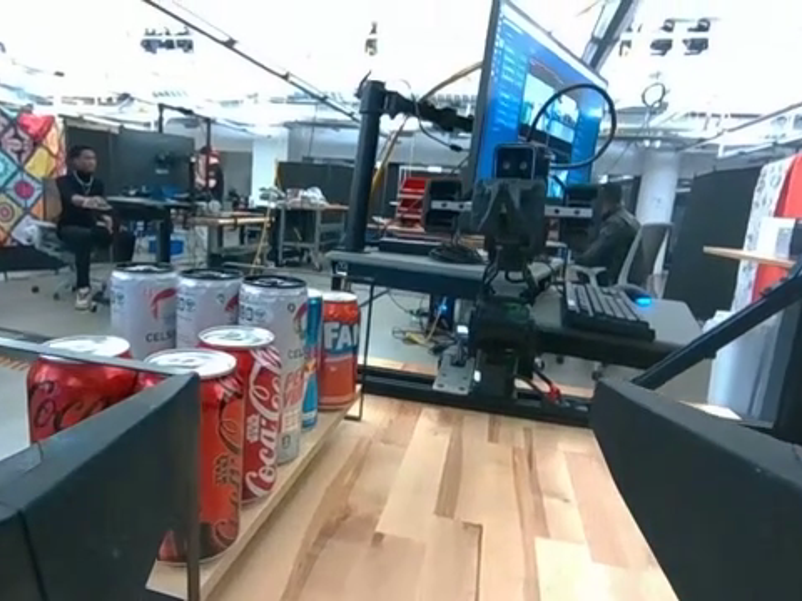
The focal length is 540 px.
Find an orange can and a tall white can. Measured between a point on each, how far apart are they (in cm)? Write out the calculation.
Orange can: at (338, 369), depth: about 57.9 cm
Tall white can: at (141, 281), depth: about 45.3 cm
Difference across the image: about 18.6 cm
Depth difference = 57.9 - 45.3 = 12.6 cm
Total distance = sqrt(difference across the image^2 + depth difference^2) = sqrt(18.6^2 + 12.6^2) = 22.5 cm
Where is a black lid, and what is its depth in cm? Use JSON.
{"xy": [283, 282], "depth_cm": 45.4}
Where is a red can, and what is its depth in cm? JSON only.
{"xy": [74, 389], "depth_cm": 31.3}
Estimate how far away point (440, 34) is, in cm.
477.9
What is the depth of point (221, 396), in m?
0.31
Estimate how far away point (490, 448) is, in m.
0.63
